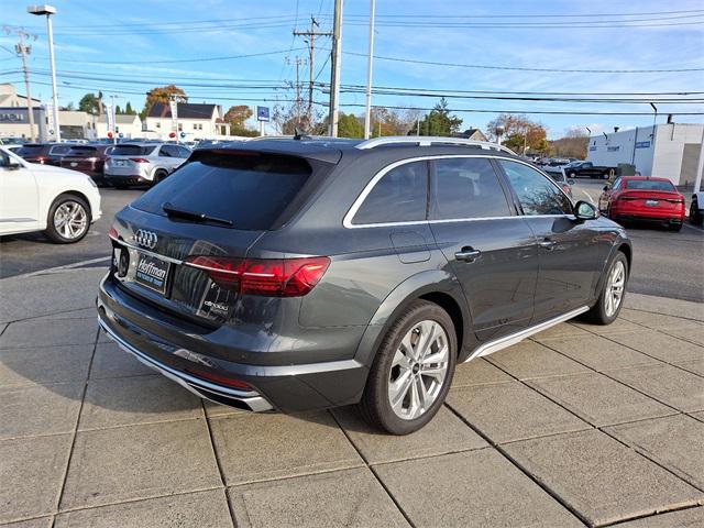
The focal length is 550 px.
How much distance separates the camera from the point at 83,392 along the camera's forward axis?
3.71 metres

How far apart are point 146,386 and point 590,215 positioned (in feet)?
12.8

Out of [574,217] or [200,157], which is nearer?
[200,157]

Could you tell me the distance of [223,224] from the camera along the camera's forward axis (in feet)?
9.44

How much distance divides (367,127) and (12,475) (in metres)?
28.4

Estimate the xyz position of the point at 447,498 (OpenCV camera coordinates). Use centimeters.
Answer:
(47, 116, 273)

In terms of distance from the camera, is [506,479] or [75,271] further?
[75,271]

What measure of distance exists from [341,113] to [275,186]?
2906 inches

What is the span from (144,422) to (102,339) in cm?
165

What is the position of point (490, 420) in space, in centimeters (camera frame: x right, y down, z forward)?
(88, 100, 354)

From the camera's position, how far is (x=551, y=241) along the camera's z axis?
4.36 meters

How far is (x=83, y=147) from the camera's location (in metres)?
20.6

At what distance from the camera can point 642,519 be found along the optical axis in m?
2.65

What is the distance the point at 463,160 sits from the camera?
12.7 feet

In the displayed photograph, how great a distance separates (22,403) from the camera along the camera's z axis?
139 inches

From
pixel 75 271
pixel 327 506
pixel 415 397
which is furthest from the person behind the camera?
pixel 75 271

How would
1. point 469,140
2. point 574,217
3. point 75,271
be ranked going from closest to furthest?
1. point 469,140
2. point 574,217
3. point 75,271

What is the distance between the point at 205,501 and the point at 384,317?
1.26m

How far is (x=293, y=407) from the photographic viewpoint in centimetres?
282

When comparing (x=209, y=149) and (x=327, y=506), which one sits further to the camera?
(x=209, y=149)

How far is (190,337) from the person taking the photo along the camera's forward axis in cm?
281

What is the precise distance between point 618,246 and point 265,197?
4009 mm

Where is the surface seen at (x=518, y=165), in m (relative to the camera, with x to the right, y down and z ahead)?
(1.33, -0.78, 4.40)
